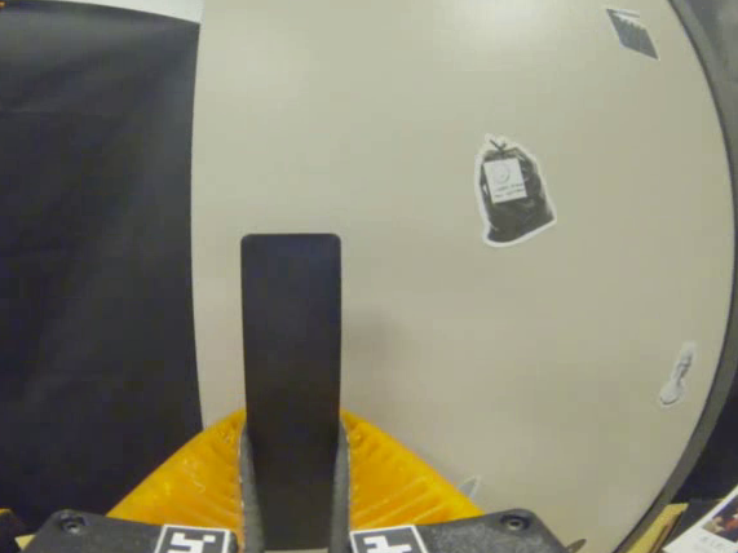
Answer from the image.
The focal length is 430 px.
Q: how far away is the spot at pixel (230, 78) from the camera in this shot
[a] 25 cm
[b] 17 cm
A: b
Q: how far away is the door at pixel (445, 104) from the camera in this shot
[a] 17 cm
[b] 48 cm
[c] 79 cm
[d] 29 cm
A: a
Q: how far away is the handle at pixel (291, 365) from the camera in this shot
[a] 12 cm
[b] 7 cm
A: a
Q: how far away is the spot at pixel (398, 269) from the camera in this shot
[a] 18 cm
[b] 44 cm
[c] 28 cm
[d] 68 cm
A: a
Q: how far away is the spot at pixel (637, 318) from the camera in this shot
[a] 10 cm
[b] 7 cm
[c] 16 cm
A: c
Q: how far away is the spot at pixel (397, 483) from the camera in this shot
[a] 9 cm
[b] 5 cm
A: a
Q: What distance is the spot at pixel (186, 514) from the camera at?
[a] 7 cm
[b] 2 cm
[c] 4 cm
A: a
